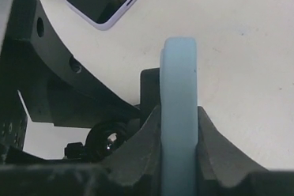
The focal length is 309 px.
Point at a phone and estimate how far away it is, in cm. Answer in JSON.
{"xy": [180, 120], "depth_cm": 9.8}
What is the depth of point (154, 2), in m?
0.384
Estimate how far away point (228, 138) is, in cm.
33.4
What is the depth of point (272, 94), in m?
0.345
